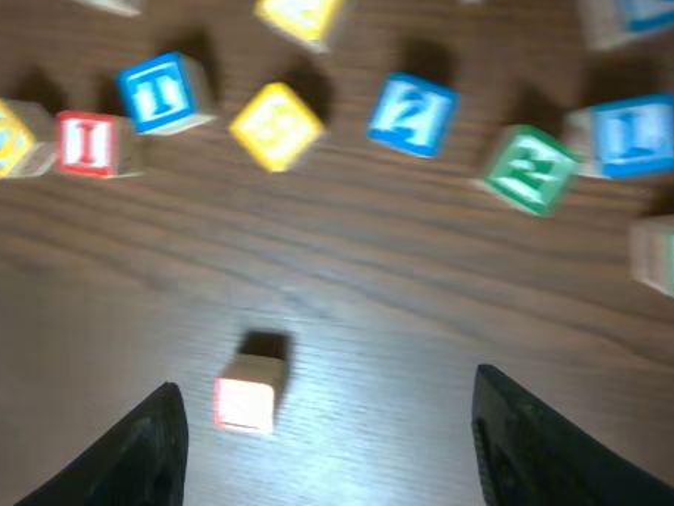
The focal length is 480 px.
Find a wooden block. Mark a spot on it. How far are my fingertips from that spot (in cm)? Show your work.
Where the fingertips would meet: at (313, 413), depth ≈ 9.5 cm
Wooden block: at (11, 133), depth ≈ 23.6 cm
Ahead = object depth - fingertip depth = 23.6 - 9.5 = 14.1 cm
Right of the fingertips ≈ -15.1 cm
Down from the fingertips ≈ -8.7 cm
Total distance = sqrt(ahead^2 + right^2 + down^2) = sqrt(14.1^2 + (-15.1)^2 + (-8.7)^2) = 22.4 cm
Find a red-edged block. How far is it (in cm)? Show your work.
Pixel: (99, 140)
Edge pixels: (99, 115), (99, 177)
Apparent span = 177 - 115 = 62 px
True span ≈ 3.0 cm
Distance from the camera = focal length * true span / apparent span = 480 * 3.0 / 62 = 23.2 cm
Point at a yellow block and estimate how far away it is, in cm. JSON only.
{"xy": [300, 0], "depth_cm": 20.5}
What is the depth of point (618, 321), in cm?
23.8
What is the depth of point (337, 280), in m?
0.256
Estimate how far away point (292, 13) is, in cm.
20.7
